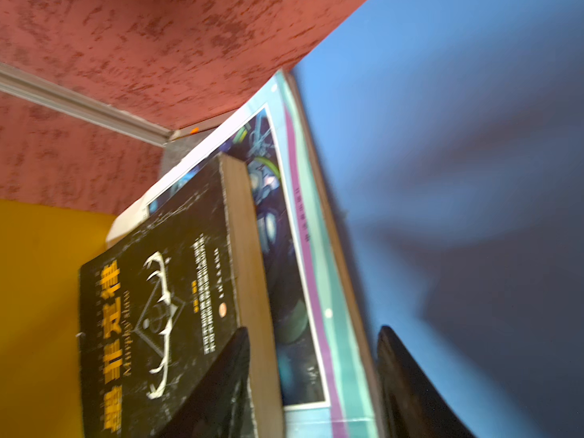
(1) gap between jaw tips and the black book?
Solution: 12.3 cm.
